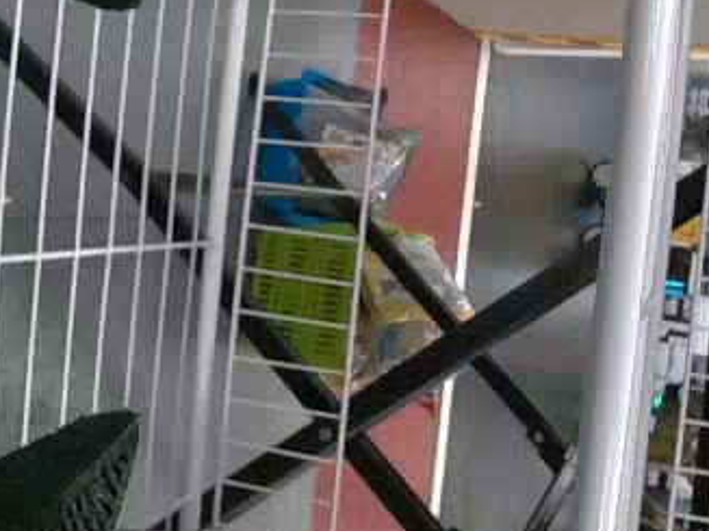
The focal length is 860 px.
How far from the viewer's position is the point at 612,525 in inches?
8.93

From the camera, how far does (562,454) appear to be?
1037mm

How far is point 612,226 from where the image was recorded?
0.216 m

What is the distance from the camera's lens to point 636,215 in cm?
21.3

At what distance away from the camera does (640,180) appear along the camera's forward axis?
21.2 centimetres
